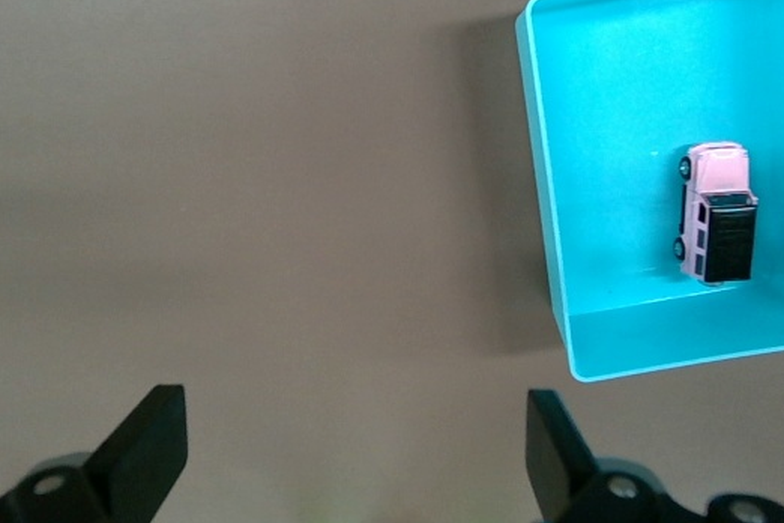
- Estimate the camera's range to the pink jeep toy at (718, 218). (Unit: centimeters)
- 46.6 cm.
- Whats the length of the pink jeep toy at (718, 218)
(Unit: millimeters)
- 117 mm.
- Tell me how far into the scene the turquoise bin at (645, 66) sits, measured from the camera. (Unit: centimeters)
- 49.5 cm.
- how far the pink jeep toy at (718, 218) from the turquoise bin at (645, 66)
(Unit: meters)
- 0.140 m.
